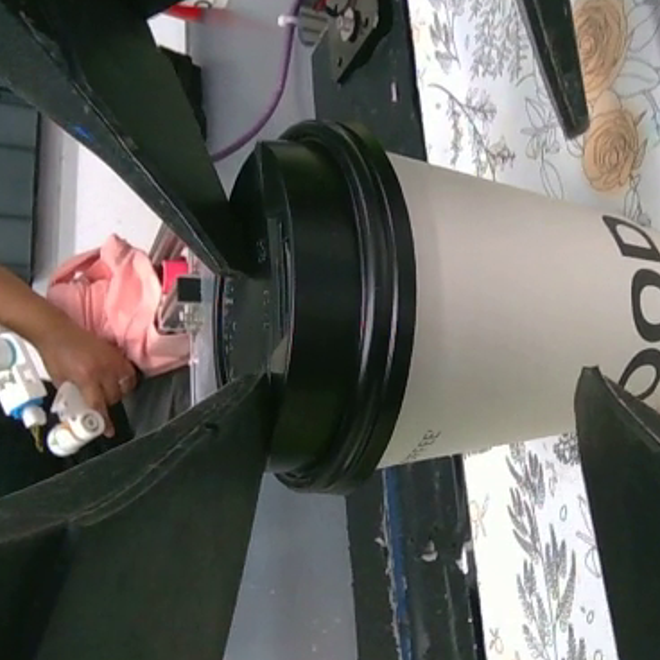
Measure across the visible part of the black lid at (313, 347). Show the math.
True size: about 8.0 cm
Opposite edges: (307, 490), (324, 125)
Size in the image = sqrt((324 - 307)^2 + (490 - 125)^2) = 365 px
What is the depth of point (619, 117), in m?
0.233
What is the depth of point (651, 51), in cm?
22.3
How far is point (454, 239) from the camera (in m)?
0.150
